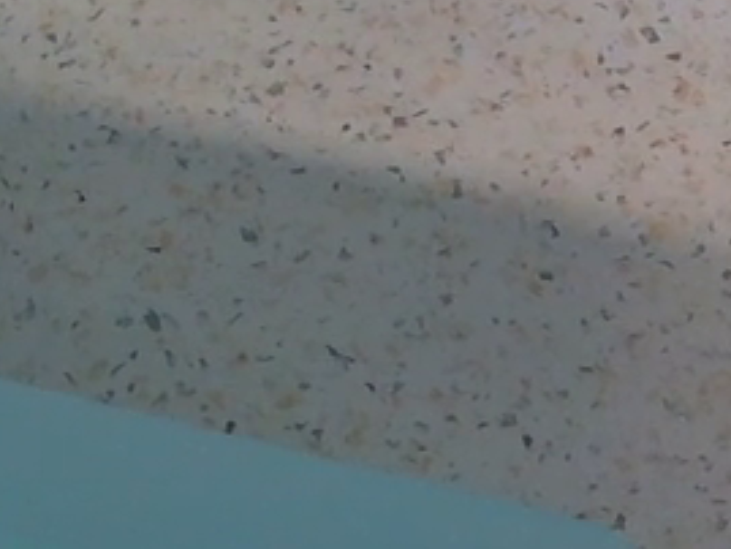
Let me know whether the spot at (509, 370) is farther from the camera than 0.09 m. Yes or no?

Yes

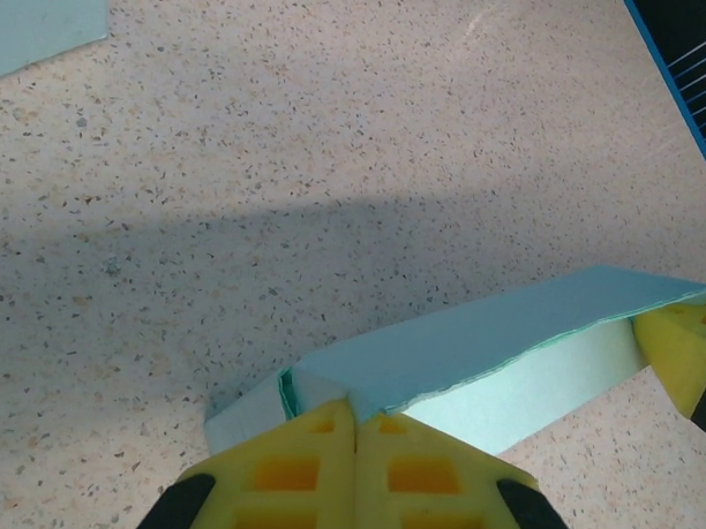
Let me know whether the spot at (646, 326) is farther from the camera than 0.3 m. Yes or no?

No

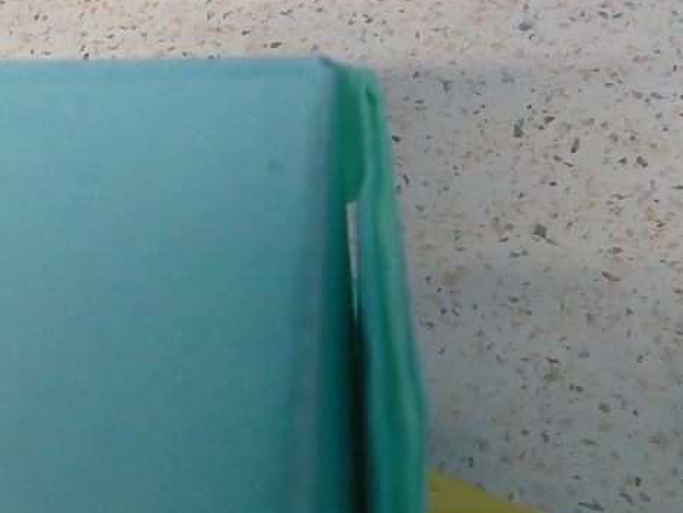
Let me know whether the spot at (667, 178) is farther from the camera than 0.083 m. Yes or no?

Yes

